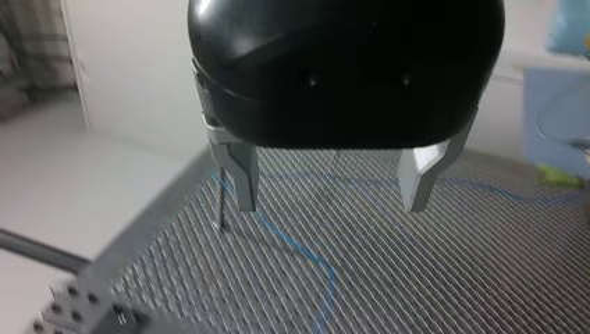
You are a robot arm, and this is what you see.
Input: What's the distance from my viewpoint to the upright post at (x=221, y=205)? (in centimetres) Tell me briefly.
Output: I'd estimate 66.3 centimeters.
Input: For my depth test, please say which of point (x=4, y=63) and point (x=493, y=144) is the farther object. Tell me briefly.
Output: Looks like point (x=4, y=63).
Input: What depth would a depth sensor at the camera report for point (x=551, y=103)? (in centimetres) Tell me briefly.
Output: It's about 119.4 centimeters away.
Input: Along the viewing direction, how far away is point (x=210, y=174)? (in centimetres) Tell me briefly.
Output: Maybe 80.2 centimeters.
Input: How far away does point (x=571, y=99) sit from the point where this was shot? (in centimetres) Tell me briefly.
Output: Looks like 120.8 centimeters.
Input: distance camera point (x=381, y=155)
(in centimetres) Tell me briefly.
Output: It's about 93.3 centimeters away.
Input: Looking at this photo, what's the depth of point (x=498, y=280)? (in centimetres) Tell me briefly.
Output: 67.8 centimeters or so.
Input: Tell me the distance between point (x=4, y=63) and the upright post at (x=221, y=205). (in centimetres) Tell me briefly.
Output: roughly 190.3 centimeters
